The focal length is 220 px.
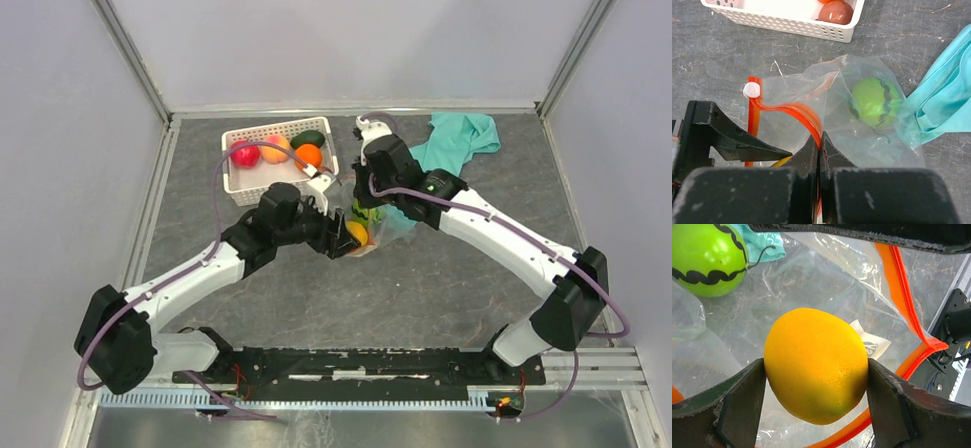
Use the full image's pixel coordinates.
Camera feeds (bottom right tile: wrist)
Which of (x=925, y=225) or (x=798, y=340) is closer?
(x=925, y=225)

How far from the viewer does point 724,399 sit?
0.082m

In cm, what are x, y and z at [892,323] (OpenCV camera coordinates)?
(12.9, -2.3, 40.2)

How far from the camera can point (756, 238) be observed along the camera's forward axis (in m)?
0.292

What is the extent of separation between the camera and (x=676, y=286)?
0.260m

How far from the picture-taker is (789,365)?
0.393 feet

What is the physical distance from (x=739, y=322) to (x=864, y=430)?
24.3 cm

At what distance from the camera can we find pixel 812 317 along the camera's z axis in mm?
132

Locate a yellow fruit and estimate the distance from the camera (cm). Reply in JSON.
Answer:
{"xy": [815, 351], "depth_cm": 11.9}

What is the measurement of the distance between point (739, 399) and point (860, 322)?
29.9cm

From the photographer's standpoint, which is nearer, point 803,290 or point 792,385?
point 792,385

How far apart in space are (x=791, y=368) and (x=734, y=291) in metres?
0.210

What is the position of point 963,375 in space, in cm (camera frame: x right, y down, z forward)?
(29.6, 8.2, 45.9)

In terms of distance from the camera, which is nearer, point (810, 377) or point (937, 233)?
point (937, 233)

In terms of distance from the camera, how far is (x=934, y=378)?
1.360 ft

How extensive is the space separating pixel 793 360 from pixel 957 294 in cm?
49.4

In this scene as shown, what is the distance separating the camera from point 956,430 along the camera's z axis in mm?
51

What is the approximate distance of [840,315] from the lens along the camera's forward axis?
1.164 ft
